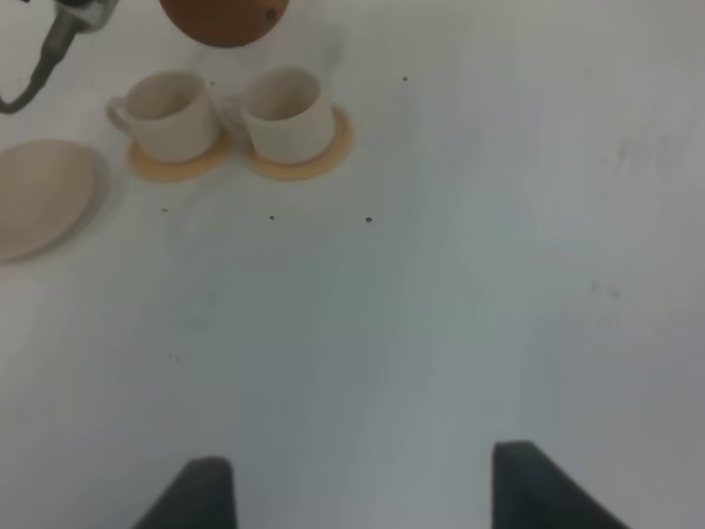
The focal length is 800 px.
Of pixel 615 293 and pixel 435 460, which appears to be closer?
pixel 435 460

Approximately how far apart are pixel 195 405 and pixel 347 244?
0.390ft

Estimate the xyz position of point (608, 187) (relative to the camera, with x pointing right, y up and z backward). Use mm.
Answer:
(134, 40, -426)

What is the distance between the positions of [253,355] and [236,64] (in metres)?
0.256

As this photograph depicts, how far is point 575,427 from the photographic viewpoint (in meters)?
0.340

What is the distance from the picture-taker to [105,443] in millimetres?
376

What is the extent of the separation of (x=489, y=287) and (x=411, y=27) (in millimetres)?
237

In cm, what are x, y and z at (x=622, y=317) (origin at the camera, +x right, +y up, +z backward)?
(12.3, -2.4, -37.1)

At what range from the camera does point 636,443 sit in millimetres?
330

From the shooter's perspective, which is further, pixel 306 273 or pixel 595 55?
pixel 595 55

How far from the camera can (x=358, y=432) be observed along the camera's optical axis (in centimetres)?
35.6

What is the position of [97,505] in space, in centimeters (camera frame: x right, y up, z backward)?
(-11.5, -10.8, -35.5)

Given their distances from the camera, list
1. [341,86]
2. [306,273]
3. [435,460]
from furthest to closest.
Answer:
[341,86], [306,273], [435,460]

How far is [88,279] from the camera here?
0.452m

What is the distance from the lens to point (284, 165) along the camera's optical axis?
0.479 metres

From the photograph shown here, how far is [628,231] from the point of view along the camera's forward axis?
15.91 inches

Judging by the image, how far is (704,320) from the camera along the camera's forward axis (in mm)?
363

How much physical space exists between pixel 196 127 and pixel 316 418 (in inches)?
8.05

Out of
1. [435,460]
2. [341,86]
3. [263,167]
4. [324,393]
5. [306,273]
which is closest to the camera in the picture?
[435,460]

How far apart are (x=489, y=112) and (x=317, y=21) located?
0.169 meters

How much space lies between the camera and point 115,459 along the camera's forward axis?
0.369 metres

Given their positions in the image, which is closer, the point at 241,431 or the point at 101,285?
the point at 241,431

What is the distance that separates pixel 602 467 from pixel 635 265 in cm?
10.8
